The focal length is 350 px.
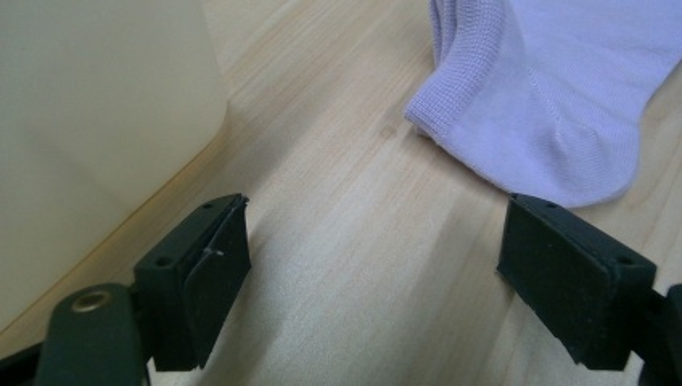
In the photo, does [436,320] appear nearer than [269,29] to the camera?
Yes

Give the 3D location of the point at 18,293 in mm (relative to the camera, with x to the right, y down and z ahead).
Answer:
(-83, 26, 89)

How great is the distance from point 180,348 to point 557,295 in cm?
7.4

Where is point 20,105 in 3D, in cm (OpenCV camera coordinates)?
(-5.9, -1.6, 6.4)

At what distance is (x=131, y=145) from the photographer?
0.302ft

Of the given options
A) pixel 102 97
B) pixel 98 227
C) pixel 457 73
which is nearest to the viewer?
pixel 102 97

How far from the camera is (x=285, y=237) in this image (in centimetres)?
10.8

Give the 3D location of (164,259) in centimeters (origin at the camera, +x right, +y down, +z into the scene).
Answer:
(-3.2, 1.2, 6.2)

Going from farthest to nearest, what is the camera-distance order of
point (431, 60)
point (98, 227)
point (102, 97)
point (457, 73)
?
point (431, 60) > point (457, 73) > point (98, 227) > point (102, 97)

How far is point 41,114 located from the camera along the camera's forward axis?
0.068 m

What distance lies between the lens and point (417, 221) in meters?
0.111

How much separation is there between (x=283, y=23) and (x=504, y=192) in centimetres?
11.9

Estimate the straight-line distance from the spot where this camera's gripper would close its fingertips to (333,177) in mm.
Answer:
18

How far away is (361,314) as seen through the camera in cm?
9.7

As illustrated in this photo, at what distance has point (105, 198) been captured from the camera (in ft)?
0.309

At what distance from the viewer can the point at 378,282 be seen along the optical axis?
102mm

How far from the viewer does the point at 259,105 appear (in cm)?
13.4

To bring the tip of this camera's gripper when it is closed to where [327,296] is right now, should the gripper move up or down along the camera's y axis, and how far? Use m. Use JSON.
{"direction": "down", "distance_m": 0.022}

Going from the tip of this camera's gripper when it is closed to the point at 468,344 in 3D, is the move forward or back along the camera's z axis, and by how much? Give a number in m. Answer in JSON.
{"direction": "back", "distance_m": 0.020}

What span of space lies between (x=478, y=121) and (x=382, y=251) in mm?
58

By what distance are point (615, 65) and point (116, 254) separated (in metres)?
0.194

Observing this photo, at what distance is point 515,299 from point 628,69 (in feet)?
0.360

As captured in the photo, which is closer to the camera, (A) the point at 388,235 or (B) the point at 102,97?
(B) the point at 102,97

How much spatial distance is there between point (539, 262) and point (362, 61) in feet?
0.347

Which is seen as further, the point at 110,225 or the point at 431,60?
the point at 431,60

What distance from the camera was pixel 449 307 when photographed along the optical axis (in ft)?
0.322

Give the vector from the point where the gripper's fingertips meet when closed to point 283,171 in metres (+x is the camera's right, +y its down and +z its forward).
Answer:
(-0.029, -0.015, 0.006)
